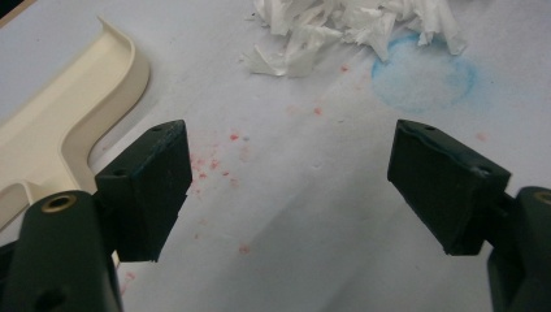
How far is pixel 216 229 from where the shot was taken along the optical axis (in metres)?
0.13

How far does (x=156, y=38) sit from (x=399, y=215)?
0.20 m

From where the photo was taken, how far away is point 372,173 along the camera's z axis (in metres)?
0.12

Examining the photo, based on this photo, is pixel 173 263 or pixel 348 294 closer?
pixel 348 294

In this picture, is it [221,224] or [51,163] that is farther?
[51,163]

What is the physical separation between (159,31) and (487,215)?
229 millimetres

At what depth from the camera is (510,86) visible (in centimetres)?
12.0

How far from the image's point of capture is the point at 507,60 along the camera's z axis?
0.12 metres

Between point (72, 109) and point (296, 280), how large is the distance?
19.4 centimetres

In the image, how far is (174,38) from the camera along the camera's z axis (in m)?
0.20

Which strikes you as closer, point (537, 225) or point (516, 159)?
point (537, 225)

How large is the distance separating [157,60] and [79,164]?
0.09 m

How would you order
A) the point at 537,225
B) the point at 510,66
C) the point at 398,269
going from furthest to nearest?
the point at 510,66, the point at 398,269, the point at 537,225

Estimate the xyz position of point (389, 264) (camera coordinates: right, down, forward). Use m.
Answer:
(0.042, 0.040, 0.103)

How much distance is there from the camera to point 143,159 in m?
0.08

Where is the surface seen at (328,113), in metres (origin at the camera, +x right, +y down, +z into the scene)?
(0.026, -0.020, 0.138)

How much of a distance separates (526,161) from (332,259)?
0.269 feet

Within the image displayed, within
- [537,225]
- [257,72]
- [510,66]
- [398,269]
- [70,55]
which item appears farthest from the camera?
[70,55]

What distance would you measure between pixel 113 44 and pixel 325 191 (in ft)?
0.66

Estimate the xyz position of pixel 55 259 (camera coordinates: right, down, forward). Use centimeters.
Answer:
(-4.2, 2.0, 5.3)

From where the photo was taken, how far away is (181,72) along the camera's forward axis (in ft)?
0.60

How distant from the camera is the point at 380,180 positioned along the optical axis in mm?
117

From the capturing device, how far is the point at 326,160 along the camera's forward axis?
0.13 metres
